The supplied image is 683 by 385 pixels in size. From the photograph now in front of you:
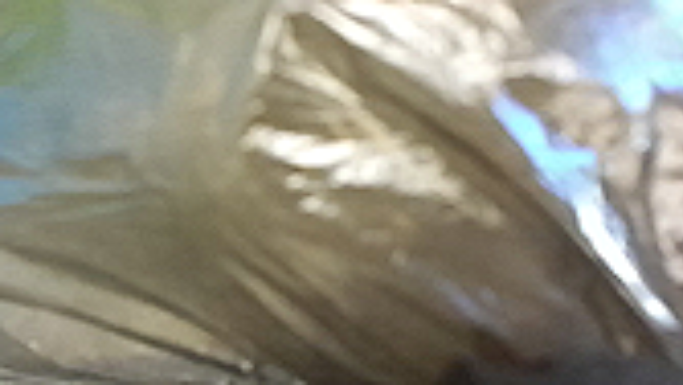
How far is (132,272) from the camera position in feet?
0.731

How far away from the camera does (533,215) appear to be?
0.754 ft

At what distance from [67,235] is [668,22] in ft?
1.239

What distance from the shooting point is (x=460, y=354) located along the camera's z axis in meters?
0.234

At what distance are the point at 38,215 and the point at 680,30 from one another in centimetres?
38.3

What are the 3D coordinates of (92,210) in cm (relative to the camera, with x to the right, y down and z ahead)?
(-14.7, 1.1, 21.9)

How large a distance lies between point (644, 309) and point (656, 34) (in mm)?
167

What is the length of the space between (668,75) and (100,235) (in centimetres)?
35.1

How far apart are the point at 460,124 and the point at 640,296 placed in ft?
0.516

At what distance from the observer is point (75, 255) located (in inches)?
8.67

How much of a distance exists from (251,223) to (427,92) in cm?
13.1

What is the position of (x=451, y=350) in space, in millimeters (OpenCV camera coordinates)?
(70, 100, 234)

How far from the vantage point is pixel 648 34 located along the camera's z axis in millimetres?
219

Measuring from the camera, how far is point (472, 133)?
223mm

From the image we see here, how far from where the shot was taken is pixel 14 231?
0.218 metres

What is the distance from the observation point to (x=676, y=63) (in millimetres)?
219

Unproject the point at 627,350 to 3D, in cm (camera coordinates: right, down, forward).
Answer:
(18.0, 9.9, 23.2)

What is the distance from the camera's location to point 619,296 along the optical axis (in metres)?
0.232
